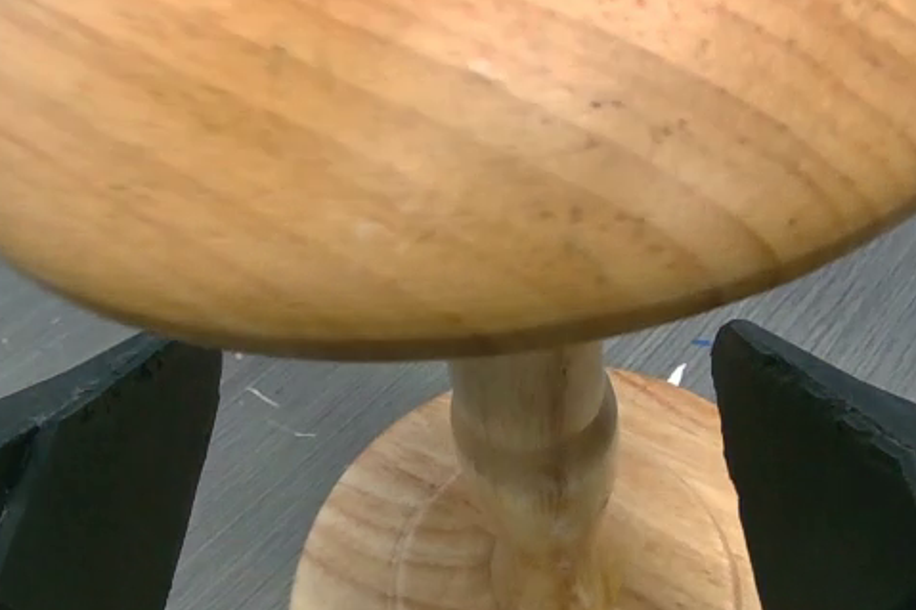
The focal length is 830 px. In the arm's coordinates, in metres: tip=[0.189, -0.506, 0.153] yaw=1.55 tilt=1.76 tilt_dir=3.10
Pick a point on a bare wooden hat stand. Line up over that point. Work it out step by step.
Bare wooden hat stand: pixel (427, 65)
Going straight down, the gripper lands at: (505, 601)
Error right in the image ≈ 0.007 m (measured parallel to the ground, though from here the point appears left of the landing spot)
Error up in the image ≈ -0.043 m (measured parallel to the ground, though from here the point appears above the landing spot)
Image right, in the arm's axes = (cos(yaw), sin(yaw)) = (cos(1.55), sin(1.55)) = (0.021, 1.000)
Image up, in the arm's axes = (-sin(yaw), cos(yaw)) = (-1.000, 0.021)
Move = error right × image right + error up × image up = 0.007 × (0.021, 1.000) + (-0.043) × (-1.000, 0.021) = (0.043, 0.006) m
Target = tip + move = (0.189, -0.506) + (0.043, 0.006) = (0.232, -0.500) m
Distance to move = √(0.043² + 0.006²) = 0.043 m
Lined up before moving (within 0.02 m)? 0.043 ≥ 0.02, so no
